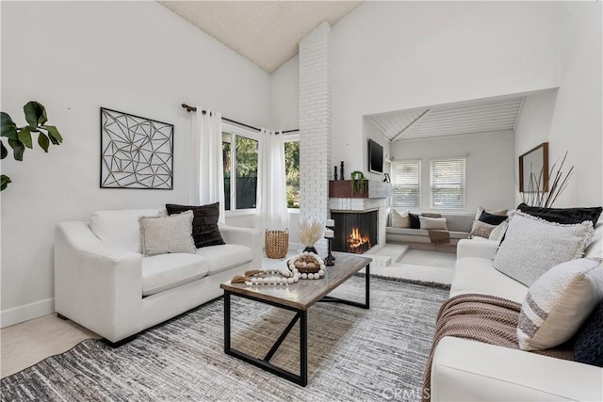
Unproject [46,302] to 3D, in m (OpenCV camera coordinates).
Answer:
(-2.13, 0.85, 2.33)

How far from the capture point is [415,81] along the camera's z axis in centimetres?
378

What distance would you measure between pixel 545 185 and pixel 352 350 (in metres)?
2.96

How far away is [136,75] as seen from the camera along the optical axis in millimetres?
2967

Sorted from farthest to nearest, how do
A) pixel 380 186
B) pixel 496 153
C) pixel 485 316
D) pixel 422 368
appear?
1. pixel 496 153
2. pixel 380 186
3. pixel 422 368
4. pixel 485 316

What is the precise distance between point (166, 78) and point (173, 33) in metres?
0.59

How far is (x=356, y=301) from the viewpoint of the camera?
253 centimetres

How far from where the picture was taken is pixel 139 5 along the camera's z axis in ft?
9.86

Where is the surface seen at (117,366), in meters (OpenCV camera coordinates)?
(-1.05, 0.95, 1.60)

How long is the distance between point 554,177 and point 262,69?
437 centimetres

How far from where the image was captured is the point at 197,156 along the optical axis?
356 cm

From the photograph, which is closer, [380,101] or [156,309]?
[156,309]

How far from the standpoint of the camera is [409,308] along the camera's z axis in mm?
2389

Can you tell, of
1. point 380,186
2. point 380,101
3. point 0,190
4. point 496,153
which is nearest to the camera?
point 0,190

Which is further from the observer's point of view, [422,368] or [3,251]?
[3,251]

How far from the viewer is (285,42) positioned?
444cm

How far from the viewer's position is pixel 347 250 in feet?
13.8

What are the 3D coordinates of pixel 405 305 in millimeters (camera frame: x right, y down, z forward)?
(913, 917, 2447)

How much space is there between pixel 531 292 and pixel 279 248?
346 centimetres

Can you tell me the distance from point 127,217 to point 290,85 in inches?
138

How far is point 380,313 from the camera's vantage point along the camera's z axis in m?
2.28

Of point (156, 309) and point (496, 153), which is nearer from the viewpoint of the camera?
point (156, 309)

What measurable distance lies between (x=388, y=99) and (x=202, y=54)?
104 inches
